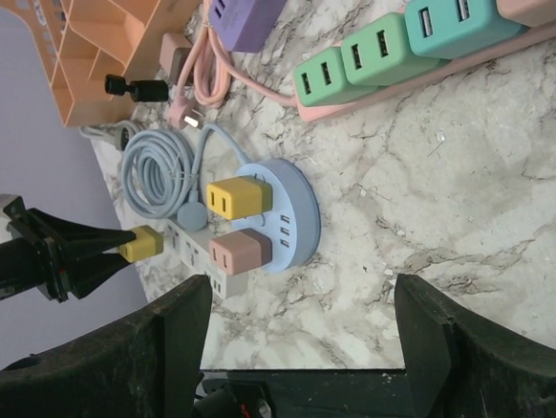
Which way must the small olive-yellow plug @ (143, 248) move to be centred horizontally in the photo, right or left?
right

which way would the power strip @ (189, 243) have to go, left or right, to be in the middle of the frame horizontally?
right

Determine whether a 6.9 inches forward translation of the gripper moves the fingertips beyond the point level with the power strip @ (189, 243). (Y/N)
N

